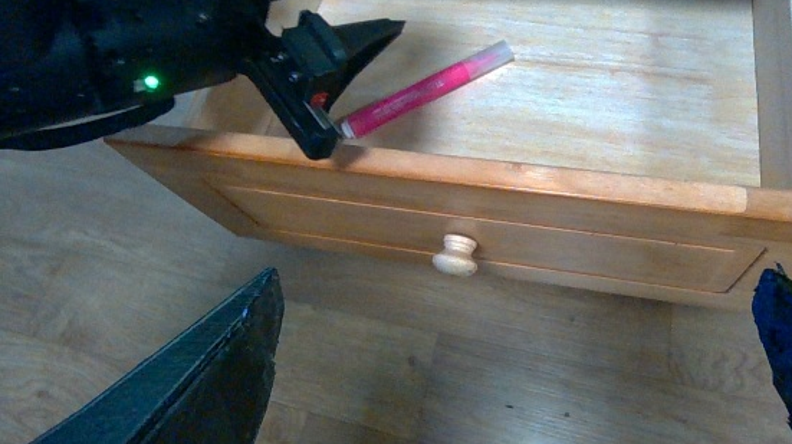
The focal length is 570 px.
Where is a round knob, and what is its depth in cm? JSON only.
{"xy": [454, 262], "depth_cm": 30.2}
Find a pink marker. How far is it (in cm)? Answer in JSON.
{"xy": [457, 75], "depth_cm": 40.3}
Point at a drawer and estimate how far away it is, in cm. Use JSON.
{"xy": [643, 155], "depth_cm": 36.1}
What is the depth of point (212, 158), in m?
0.291
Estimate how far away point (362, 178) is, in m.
0.273
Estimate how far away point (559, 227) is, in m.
0.276
